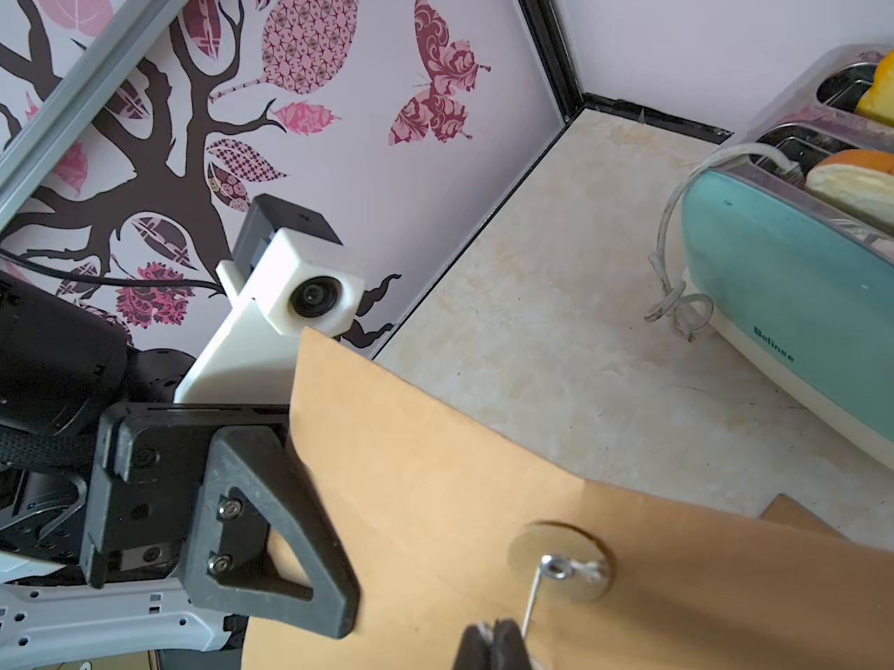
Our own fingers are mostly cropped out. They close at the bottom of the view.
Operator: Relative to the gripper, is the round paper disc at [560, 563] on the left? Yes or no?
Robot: no
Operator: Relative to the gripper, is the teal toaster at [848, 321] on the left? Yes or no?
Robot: no
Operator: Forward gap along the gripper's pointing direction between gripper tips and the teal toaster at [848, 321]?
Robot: Looks like 24.6 centimetres.
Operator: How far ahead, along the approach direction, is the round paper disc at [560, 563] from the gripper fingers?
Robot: About 1.5 centimetres along the axis.
